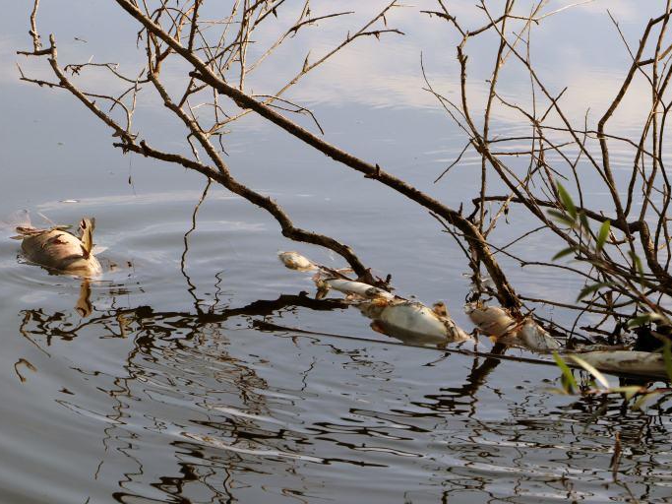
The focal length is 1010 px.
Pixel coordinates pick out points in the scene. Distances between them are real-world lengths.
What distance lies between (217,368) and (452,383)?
30.0 inches

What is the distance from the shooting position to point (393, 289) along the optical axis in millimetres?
4224

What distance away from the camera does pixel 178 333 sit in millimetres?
3600

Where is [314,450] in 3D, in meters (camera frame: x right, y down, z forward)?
(-0.06, 0.54, 2.75)

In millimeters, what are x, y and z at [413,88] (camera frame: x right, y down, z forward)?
(498, -1050, 6483)

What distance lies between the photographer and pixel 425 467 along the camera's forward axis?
2.68 metres

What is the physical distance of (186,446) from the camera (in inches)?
107

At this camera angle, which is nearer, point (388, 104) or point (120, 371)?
point (120, 371)

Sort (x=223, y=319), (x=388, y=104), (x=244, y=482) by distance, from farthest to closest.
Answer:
(x=388, y=104) > (x=223, y=319) > (x=244, y=482)

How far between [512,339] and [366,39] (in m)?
4.11

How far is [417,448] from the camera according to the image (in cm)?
279

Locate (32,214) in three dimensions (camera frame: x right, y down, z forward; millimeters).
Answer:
(-1413, -177, 4735)

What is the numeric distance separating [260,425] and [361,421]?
30 centimetres

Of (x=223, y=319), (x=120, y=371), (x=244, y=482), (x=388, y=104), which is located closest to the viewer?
(x=244, y=482)

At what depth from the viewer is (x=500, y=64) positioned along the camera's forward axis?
3907mm

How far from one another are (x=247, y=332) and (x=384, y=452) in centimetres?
104

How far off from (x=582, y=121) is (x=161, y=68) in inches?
102

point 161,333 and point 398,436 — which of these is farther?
point 161,333

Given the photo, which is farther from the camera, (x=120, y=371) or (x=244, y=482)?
(x=120, y=371)

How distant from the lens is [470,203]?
5067 millimetres

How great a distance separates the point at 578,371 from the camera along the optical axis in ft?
11.2

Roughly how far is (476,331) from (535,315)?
0.32m

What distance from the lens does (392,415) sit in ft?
9.87
